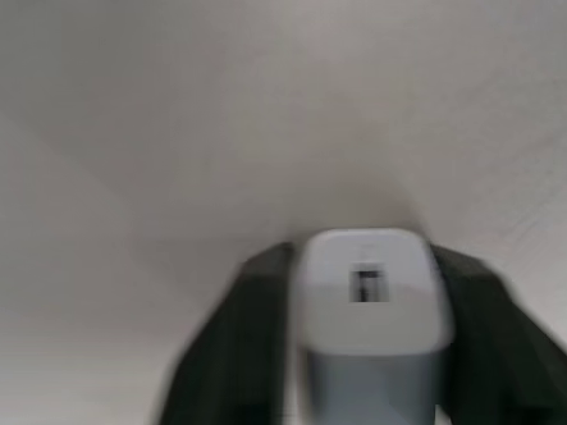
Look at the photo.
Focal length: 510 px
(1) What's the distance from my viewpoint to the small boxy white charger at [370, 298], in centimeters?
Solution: The camera is separated from the small boxy white charger at [370, 298] by 8.6 cm.
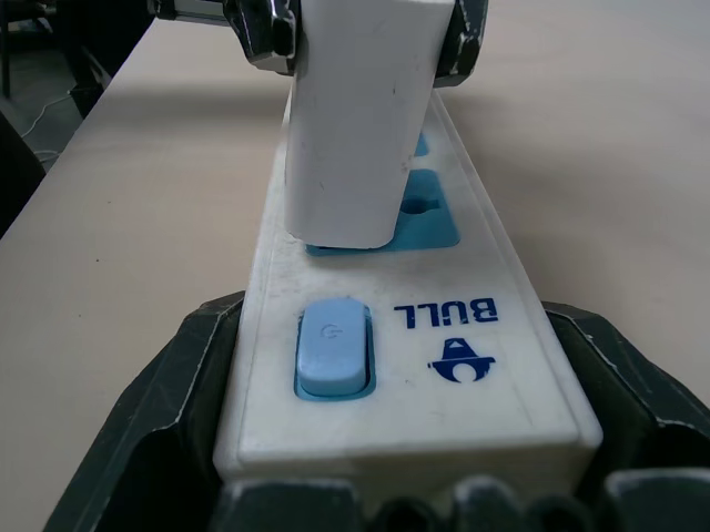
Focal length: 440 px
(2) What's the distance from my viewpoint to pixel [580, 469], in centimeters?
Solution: The camera is separated from pixel [580, 469] by 6.4 cm.
